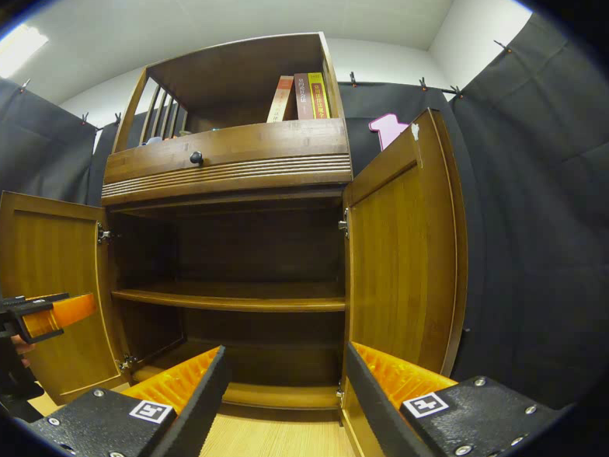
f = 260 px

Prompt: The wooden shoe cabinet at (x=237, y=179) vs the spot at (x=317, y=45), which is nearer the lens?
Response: the wooden shoe cabinet at (x=237, y=179)

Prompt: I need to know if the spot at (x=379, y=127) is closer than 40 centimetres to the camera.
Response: nope

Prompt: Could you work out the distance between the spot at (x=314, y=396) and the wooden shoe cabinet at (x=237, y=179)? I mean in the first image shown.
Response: around 58.7 centimetres

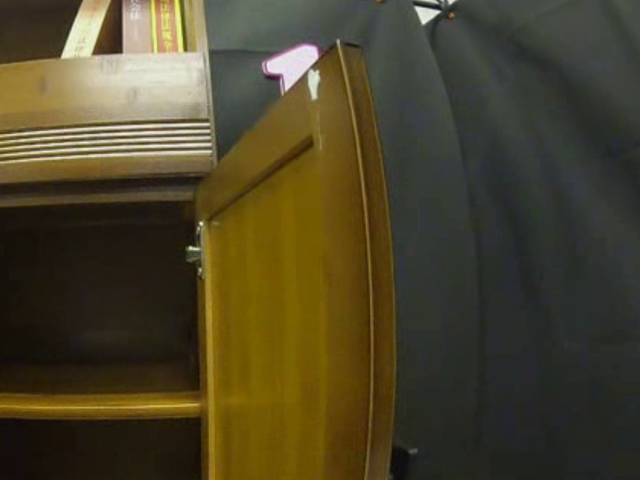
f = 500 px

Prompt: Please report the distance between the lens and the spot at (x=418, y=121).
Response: around 112.6 centimetres

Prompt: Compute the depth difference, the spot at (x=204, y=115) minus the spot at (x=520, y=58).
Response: around -61.3 centimetres

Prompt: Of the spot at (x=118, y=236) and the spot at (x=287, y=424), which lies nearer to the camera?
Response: the spot at (x=287, y=424)

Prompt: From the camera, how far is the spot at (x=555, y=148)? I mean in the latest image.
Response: around 99.9 centimetres

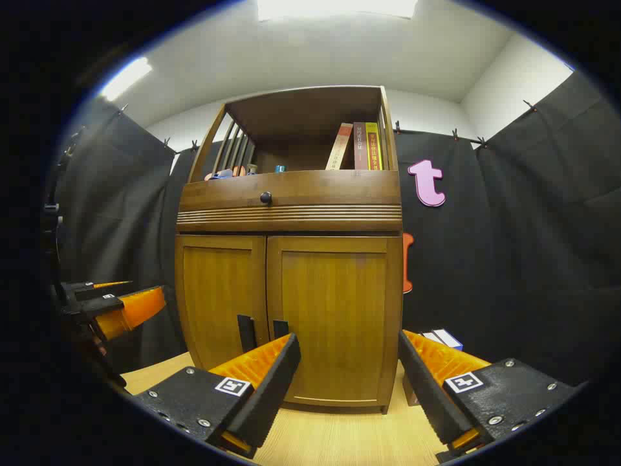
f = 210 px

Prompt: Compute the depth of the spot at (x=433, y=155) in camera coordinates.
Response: around 90.6 centimetres

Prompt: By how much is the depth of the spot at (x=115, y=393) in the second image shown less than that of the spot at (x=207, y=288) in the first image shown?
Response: 13.4 centimetres

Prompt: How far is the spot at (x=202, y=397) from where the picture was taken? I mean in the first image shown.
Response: around 8.0 centimetres

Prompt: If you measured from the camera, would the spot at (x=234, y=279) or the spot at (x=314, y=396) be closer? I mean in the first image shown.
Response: the spot at (x=314, y=396)

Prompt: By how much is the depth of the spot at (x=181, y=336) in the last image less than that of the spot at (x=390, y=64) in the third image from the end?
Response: 40.0 centimetres

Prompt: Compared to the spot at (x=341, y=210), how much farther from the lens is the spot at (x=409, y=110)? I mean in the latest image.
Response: around 107.5 centimetres

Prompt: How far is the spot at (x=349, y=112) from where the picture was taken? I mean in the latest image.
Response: around 67.1 centimetres

